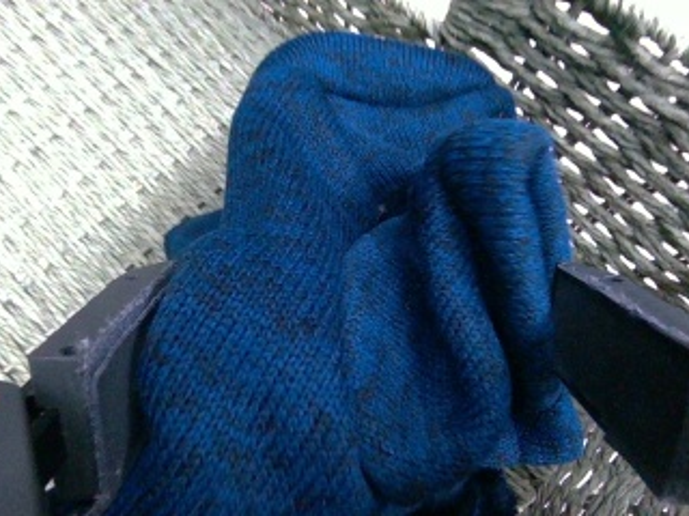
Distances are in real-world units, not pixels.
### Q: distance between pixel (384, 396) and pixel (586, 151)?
approx. 13.0 centimetres

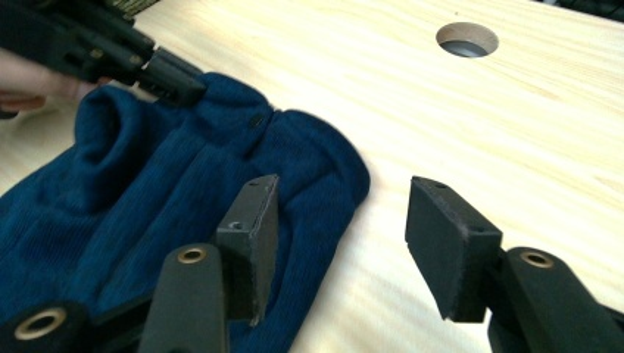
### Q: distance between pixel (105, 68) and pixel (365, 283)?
approx. 19.6 centimetres

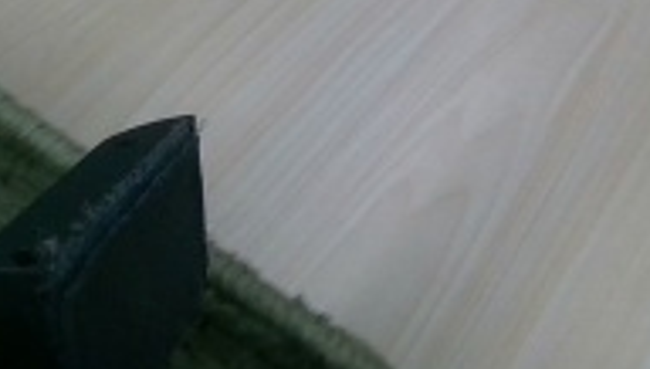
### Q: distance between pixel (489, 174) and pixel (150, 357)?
approx. 22.0 centimetres

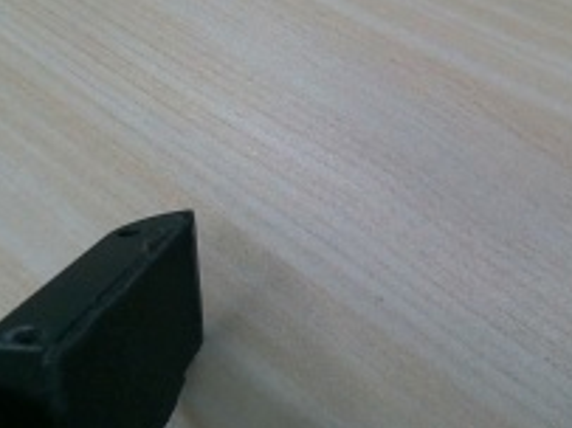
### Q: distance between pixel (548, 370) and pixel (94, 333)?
approx. 6.9 centimetres

